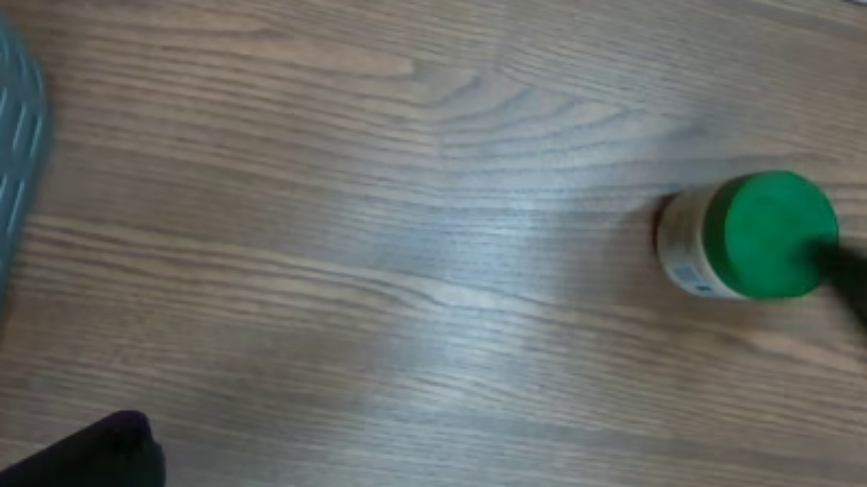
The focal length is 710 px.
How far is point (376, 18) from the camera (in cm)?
40.9
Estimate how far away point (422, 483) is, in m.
0.389
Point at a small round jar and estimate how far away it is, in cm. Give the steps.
Position in the image: (739, 230)
Edge pixels: (656, 234), (837, 234)
Apparent size = 837 − 656 = 181 px
Real size ≈ 9.8 cm
Distance = focal length × real size / apparent size = 710 × 9.8 / 181 = 38.4 cm
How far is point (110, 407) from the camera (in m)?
0.360
